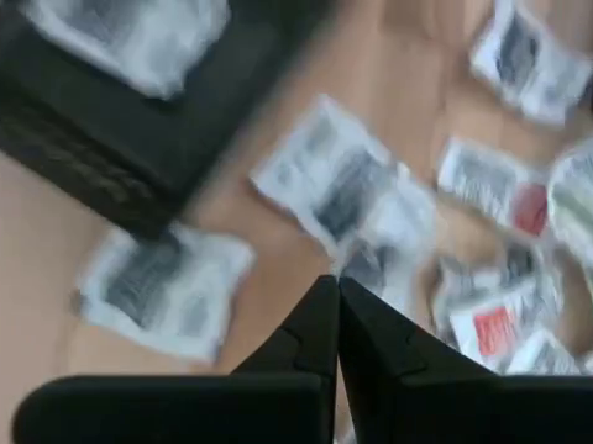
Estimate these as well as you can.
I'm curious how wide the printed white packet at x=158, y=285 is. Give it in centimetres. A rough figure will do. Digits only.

5

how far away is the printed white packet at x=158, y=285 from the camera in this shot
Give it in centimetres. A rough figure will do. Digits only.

15

